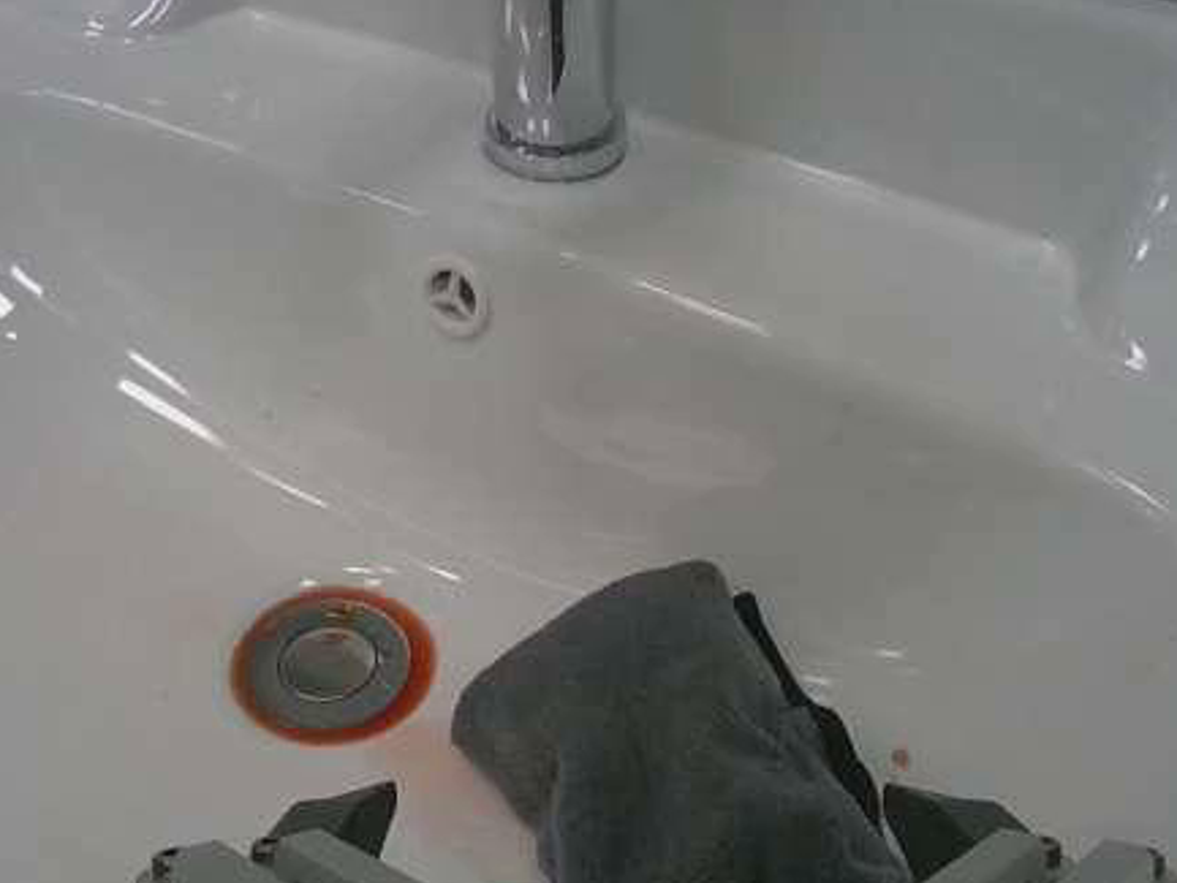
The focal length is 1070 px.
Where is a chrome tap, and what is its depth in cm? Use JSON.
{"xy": [558, 126], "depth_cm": 35.3}
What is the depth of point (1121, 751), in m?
0.250
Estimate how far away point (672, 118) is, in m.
0.380
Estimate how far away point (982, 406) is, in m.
0.296
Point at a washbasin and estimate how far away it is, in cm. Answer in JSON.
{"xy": [1042, 370], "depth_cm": 30.5}
